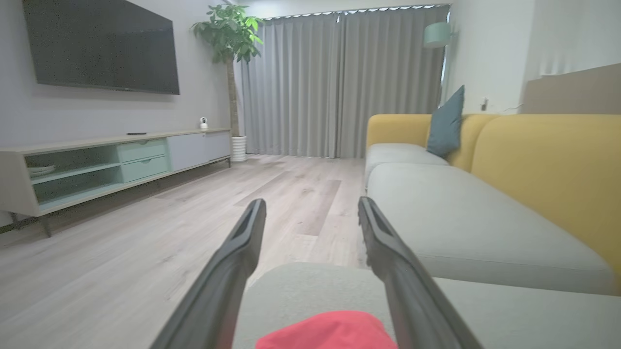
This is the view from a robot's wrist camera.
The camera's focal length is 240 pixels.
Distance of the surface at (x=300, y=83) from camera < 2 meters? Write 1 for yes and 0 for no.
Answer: 0
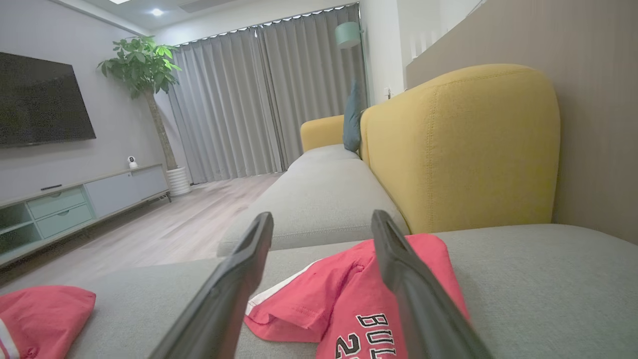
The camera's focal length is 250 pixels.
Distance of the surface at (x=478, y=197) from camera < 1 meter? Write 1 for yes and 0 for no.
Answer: 1
